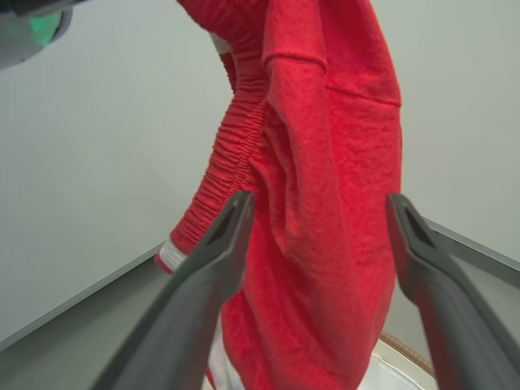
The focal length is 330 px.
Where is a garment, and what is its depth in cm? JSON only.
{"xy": [313, 134], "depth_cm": 11.6}
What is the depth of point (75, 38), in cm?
40.3
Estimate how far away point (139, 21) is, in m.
0.454
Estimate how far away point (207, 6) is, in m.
0.128
